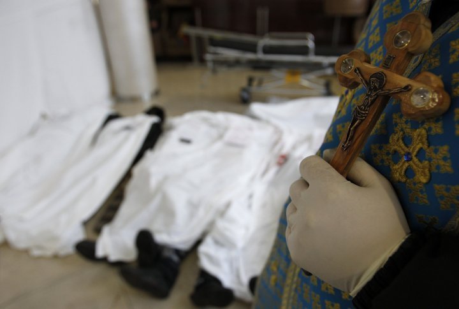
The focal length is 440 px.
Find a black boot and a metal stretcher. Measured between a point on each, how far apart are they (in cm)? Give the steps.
Black boot: pixel (155, 274), depth ≈ 186.3 cm
Metal stretcher: pixel (267, 55), depth ≈ 374.1 cm
Offset across the image ≈ 150.1 cm
Depth offset = 374.1 - 186.3 = 187.8 cm
Straight-line distance = sqrt(offset across the image^2 + depth offset^2) = sqrt(150.1^2 + 187.8^2) = 240.4 cm
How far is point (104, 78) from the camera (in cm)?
401.2
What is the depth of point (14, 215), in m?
2.200
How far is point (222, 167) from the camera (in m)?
2.229
